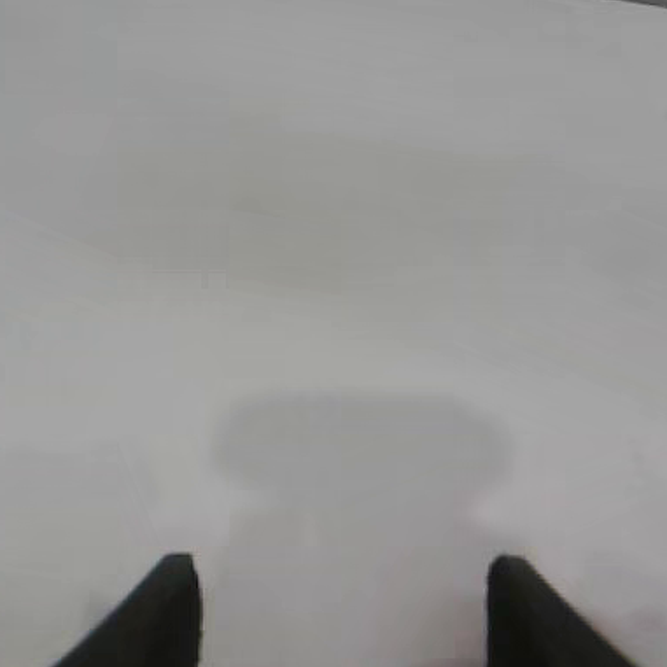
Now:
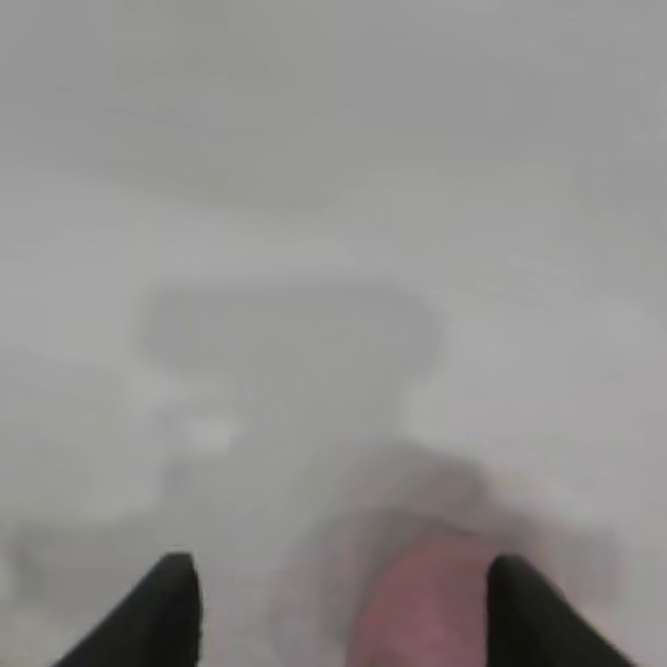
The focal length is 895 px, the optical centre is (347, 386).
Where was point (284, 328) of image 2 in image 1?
[370, 499]
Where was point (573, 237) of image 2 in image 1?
[638, 398]
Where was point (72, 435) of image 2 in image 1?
hidden
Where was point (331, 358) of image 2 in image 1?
[416, 525]
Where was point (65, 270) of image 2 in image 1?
[170, 458]
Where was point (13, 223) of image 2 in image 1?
[123, 419]
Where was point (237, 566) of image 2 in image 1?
out of view
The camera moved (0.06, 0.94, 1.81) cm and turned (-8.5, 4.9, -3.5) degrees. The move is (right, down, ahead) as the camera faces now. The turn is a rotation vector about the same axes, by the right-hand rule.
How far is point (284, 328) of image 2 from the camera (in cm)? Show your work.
In image 1: (370, 499)
Lens distortion: small
With the camera's turn undone = (370, 499) rotated by (8.5, -4.9, 3.5) degrees = (291, 365)
Parallax in y = 365 - 328 = 37 px
Pixels from centre = 365 - 386 = -21 px
Depth = (focal length * move down - pixels from centre * move ahead) / parallax = (895 * 0.94 - (-21) * 1.81) / 37 = (841.3 - (-38.01)) / 37 = 879.31 / 37 = 23.8 cm
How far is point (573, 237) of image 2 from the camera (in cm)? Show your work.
In image 1: (638, 398)
Lens distortion: small
With the camera's turn undone = (638, 398) rotated by (8.5, -4.9, 3.5) degrees = (560, 281)
Parallax in y = 281 - 237 = 44 px
Pixels from centre = 281 - 386 = -105 px
Depth = (focal length * move down - pixels from centre * move ahead) / parallax = (895 * 0.94 - (-105) * 1.81) / 44 = (841.3 - (-190.05)) / 44 = 1031.35 / 44 = 23.4 cm
